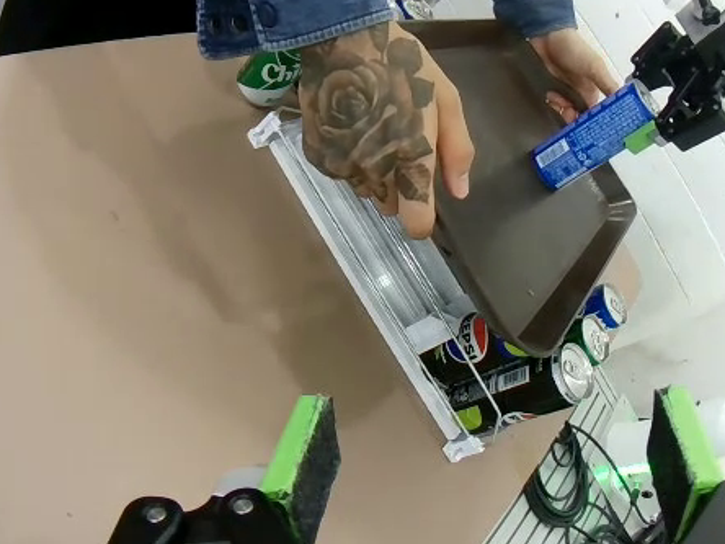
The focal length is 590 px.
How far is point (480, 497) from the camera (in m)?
0.552
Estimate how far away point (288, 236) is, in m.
0.535
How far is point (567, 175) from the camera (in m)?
0.574
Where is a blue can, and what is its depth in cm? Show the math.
Pixel: (593, 139)
Opposite edges: (580, 114), (609, 158)
Size in the image = √((609 - 580)² + (158 - 114)²) = 53 px
True size ≈ 5.0 cm
Depth = focal length × true size / size in the image = 590 × 5.0 / 53 = 55.7 cm
